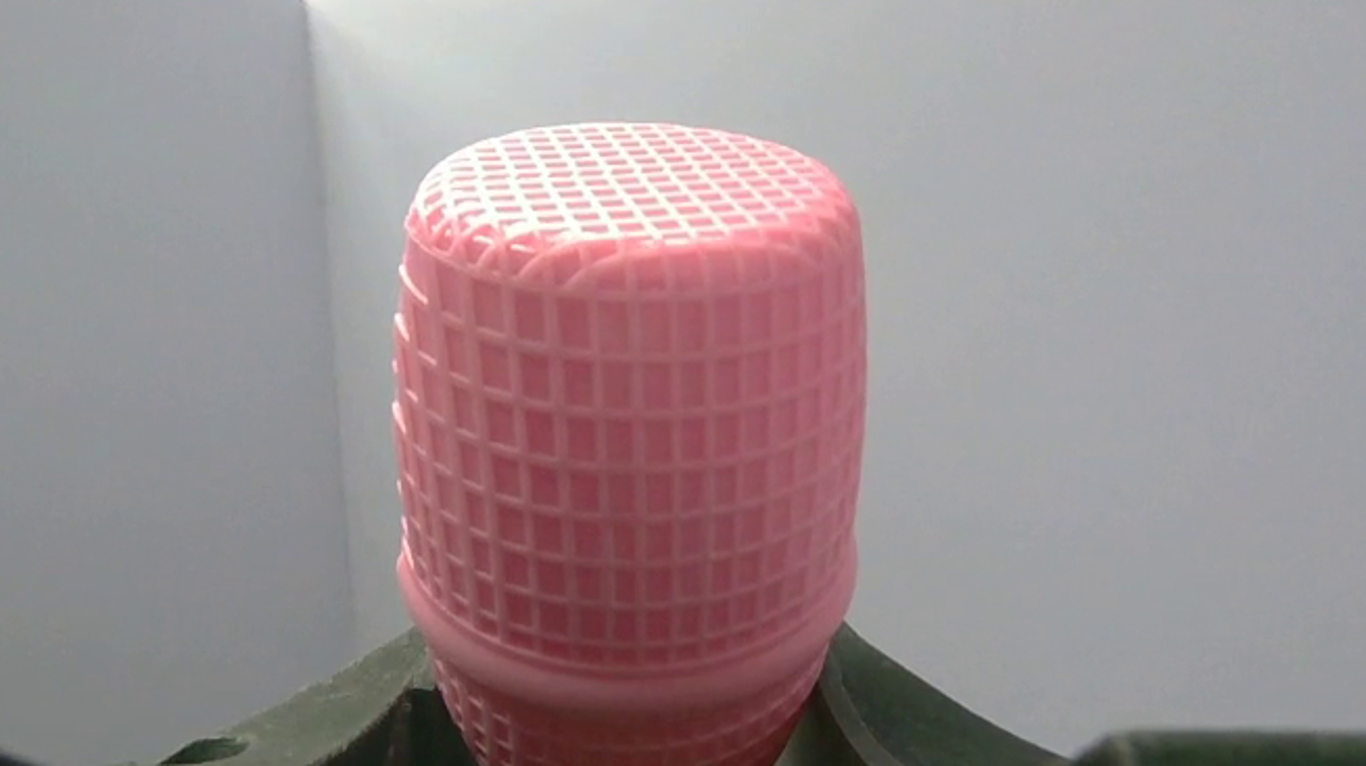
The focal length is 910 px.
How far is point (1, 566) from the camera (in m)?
0.540
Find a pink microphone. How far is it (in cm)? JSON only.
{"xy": [629, 420], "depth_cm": 6.3}
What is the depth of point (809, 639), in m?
0.081
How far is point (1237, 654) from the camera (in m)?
0.415
